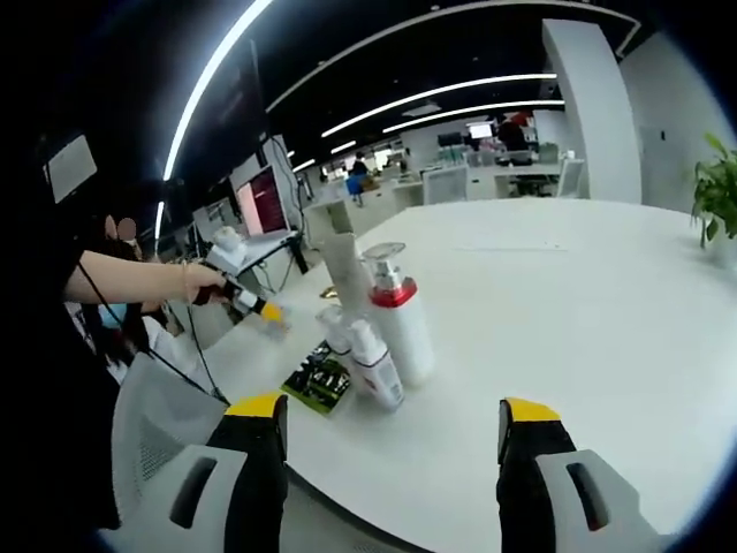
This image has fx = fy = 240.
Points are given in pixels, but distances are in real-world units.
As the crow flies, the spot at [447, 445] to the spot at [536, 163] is 3.94 m.
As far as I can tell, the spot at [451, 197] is 1.96 m from the camera.
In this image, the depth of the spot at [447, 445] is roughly 0.19 m.
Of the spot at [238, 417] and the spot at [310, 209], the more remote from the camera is the spot at [310, 209].
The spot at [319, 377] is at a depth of 0.32 m.
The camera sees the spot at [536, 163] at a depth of 2.75 m.
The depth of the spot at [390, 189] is 2.76 m.
